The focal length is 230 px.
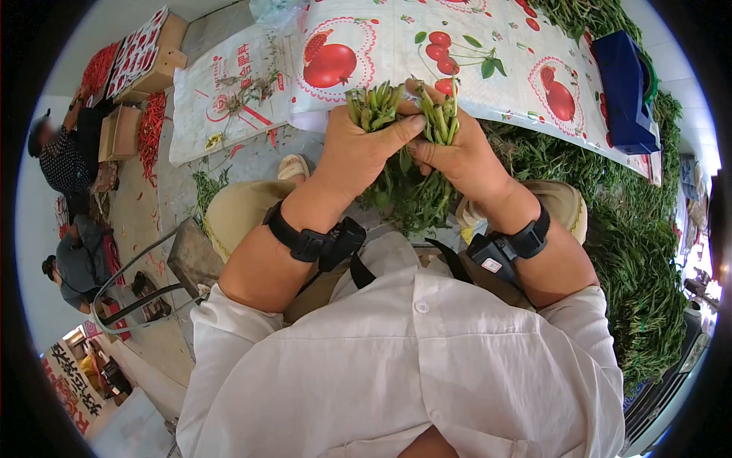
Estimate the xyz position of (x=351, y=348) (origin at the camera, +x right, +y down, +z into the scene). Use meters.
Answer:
(-0.015, 0.094, 0.166)

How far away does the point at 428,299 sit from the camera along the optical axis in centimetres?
19.8

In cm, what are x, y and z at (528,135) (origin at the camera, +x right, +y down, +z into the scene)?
(53.6, -31.4, 61.3)

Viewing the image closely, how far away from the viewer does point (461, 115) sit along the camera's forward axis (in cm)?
18.5

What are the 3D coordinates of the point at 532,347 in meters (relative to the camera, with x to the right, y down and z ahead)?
(0.134, 0.098, 0.140)

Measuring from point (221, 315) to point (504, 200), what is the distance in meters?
0.301

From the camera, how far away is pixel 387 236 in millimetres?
434

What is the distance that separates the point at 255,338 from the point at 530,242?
301 millimetres

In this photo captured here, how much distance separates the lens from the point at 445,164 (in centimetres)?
19.5

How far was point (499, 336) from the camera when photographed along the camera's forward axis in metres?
0.155

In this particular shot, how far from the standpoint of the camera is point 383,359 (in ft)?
0.516

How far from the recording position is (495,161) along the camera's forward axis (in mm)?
192

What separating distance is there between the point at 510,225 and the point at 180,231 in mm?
1128

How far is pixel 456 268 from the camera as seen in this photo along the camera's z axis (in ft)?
1.127

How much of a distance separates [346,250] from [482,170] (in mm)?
172

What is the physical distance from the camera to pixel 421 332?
17.0cm
